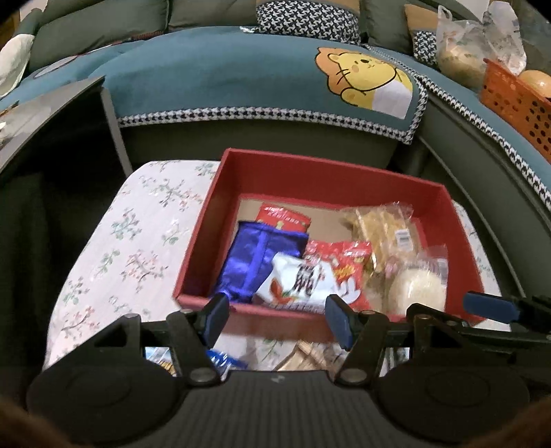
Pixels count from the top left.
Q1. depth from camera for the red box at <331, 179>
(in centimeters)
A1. 29.5

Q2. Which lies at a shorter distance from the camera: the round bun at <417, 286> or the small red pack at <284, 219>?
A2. round bun

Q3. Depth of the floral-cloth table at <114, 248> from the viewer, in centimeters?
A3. 26.5

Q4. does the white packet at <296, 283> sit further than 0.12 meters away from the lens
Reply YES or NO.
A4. YES

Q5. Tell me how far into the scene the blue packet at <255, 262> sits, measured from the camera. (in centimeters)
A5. 24.2

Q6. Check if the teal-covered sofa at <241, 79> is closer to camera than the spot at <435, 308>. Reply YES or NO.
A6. NO

